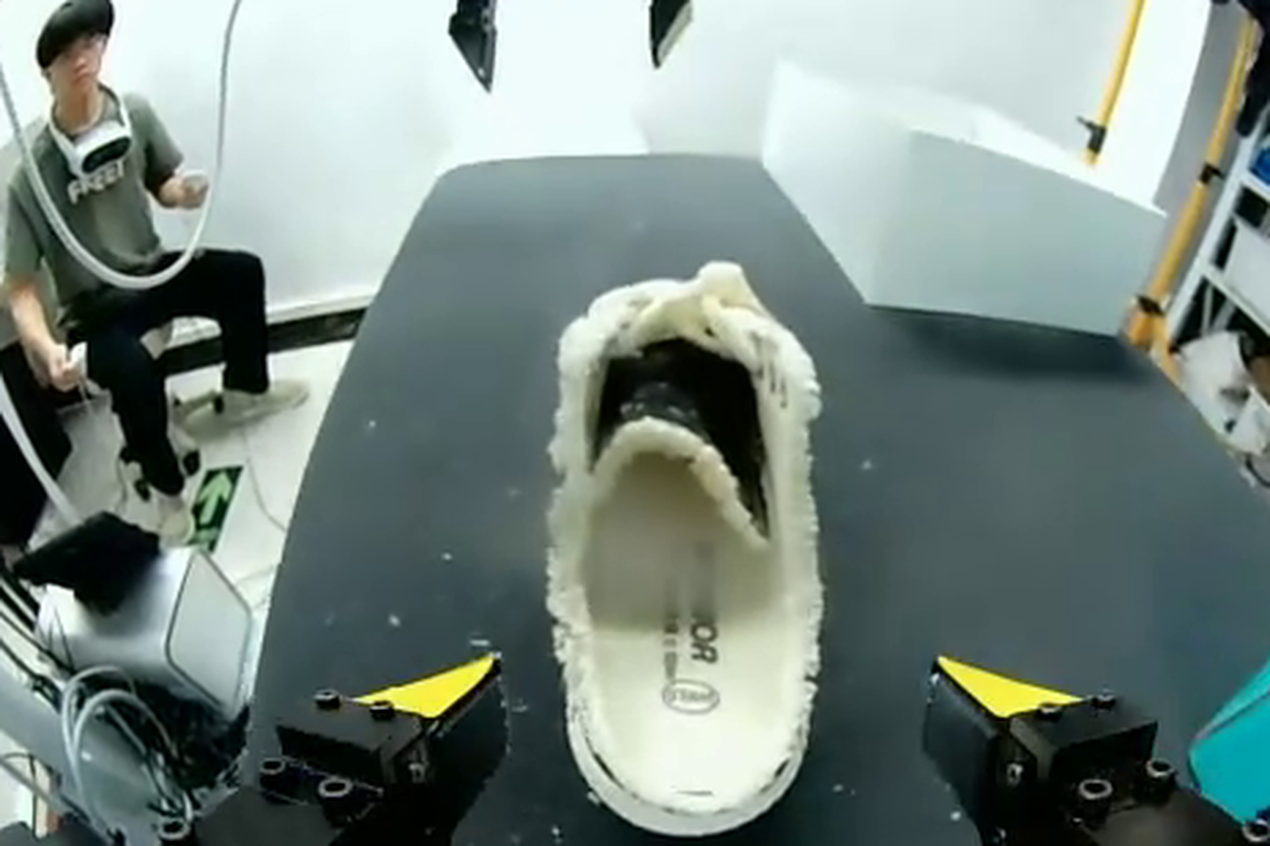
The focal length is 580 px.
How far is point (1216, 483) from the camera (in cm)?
32.9
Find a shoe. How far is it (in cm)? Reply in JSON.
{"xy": [677, 502], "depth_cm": 20.9}
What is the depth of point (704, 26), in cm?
113.1
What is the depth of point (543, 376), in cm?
30.9
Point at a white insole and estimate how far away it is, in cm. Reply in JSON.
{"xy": [677, 639], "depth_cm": 18.3}
